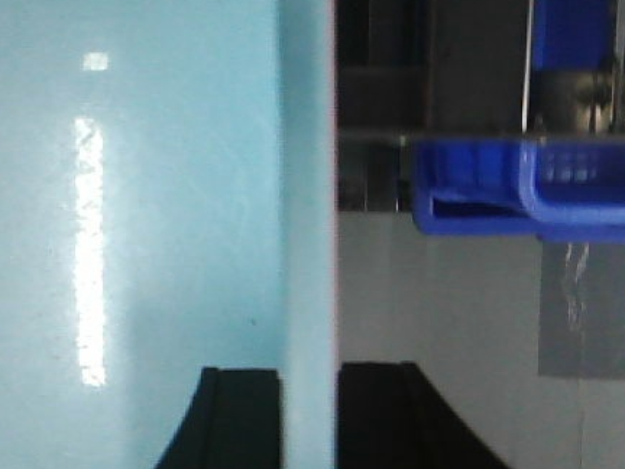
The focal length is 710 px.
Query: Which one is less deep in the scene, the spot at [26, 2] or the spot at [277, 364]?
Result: The spot at [26, 2].
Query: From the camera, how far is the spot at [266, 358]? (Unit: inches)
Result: 9.3 inches.
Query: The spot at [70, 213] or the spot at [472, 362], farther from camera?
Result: The spot at [472, 362].
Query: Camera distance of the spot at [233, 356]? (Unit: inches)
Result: 8.4 inches.
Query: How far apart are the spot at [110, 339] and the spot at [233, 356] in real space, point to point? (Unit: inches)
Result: 1.5 inches.
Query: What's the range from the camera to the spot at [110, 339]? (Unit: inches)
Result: 7.5 inches.
